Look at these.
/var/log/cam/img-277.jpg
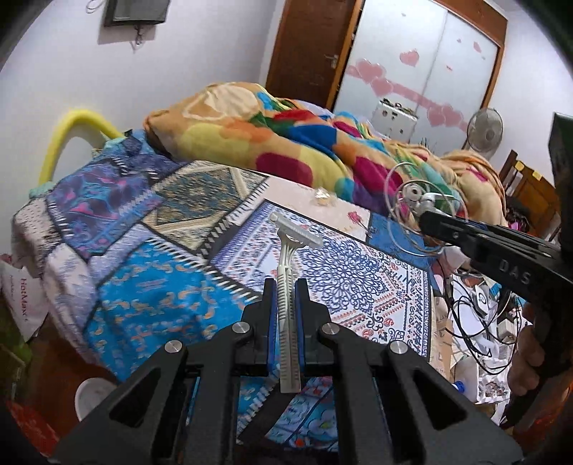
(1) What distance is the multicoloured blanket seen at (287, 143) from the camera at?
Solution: Around 50.2 cm.
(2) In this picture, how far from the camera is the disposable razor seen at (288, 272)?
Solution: Around 13.0 cm.
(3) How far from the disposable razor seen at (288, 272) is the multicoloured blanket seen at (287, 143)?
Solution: Around 44.0 cm.
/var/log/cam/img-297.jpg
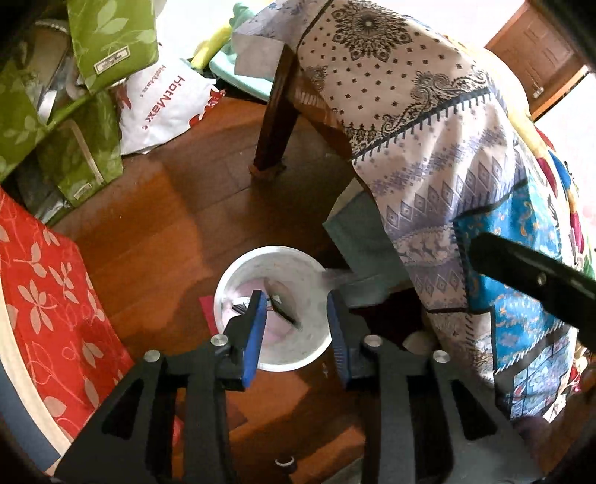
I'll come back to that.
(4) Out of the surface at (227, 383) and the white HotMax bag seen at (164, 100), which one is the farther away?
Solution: The white HotMax bag seen at (164, 100).
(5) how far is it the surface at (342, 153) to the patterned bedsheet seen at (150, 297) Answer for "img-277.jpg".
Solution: Around 50.2 cm.
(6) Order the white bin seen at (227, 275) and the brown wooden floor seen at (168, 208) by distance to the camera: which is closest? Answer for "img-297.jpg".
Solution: The white bin.
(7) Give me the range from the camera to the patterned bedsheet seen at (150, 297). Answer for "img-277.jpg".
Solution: Around 21.6 cm.
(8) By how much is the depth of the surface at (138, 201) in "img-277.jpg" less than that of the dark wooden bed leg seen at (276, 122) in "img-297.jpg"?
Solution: 9.0 cm.
